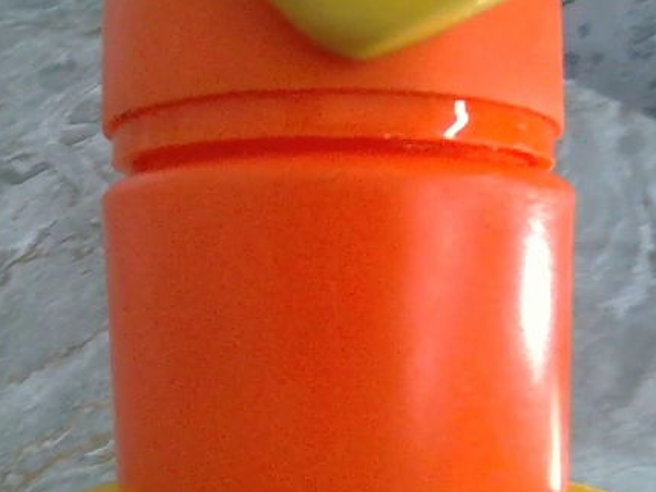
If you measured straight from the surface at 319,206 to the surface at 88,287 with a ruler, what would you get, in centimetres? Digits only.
26.9
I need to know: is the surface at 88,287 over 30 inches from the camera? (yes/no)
No
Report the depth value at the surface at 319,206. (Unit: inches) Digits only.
2.0
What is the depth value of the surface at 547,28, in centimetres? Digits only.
6.1
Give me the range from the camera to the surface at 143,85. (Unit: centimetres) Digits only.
5.7
